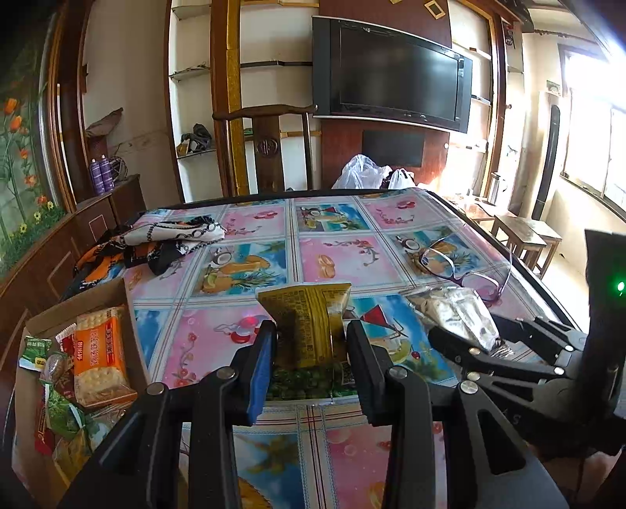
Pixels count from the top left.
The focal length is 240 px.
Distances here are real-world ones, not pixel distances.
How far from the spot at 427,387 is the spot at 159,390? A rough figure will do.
They're about 4 inches apart.

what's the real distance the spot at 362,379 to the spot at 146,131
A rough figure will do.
Straight line: 69 inches.

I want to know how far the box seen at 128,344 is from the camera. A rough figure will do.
7 inches, roughly.

